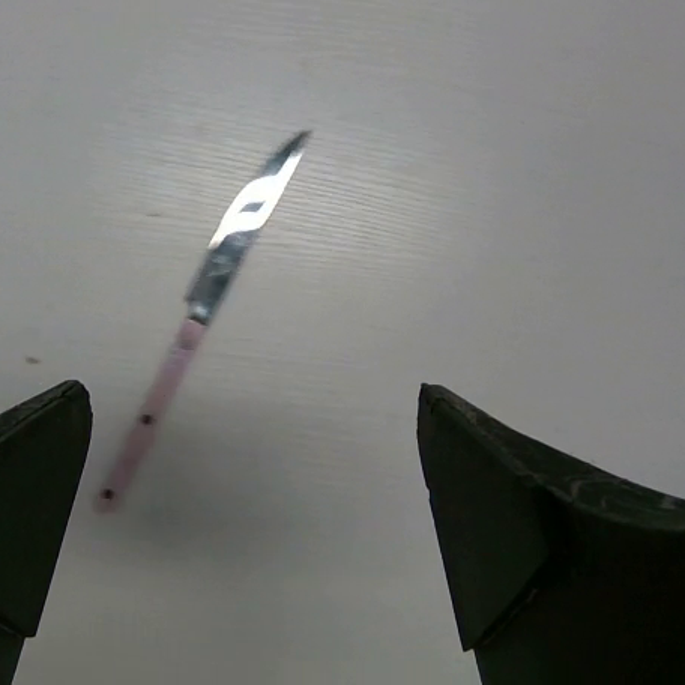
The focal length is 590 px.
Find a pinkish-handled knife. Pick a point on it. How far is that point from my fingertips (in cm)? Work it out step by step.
Where the fingertips would meet: at (251, 396), depth ≈ 14.9 cm
Pinkish-handled knife: at (248, 212), depth ≈ 31.9 cm
Forward = object depth − fingertip depth = 31.9 − 14.9 = 17.0 cm
Right of the fingertips ≈ -0.8 cm
Down from the fingertips ≈ -8.0 cm
Straight-line distance = √(forward² + right² + down²) = √(17.0² + (-0.8)² + (-8.0)²) = 18.8 cm
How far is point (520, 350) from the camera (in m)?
0.336
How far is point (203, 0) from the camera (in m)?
0.311
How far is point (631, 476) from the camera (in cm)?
34.6
